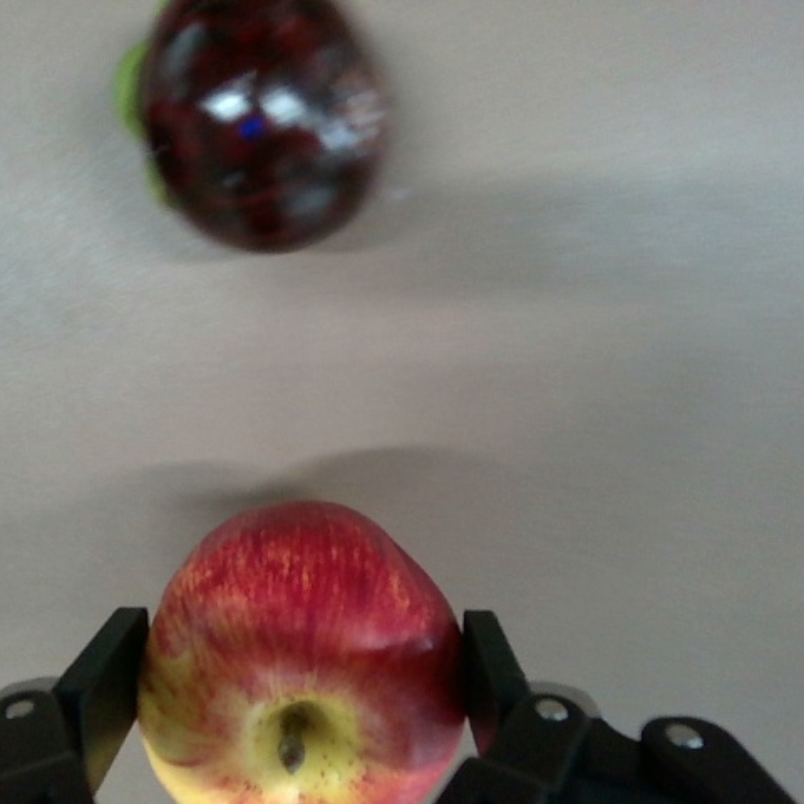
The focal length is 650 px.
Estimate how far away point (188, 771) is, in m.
0.128
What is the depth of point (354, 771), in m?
0.131
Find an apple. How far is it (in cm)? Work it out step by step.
Position in the image: (300, 674)
Edges: (144, 652), (458, 652)
Size in pixels = 458 - 144 = 314 px
Actual size: about 6.6 cm
Depth = focal length * actual size / size in pixels = 650 * 6.6 / 314 = 13.7 cm
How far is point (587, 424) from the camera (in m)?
0.202
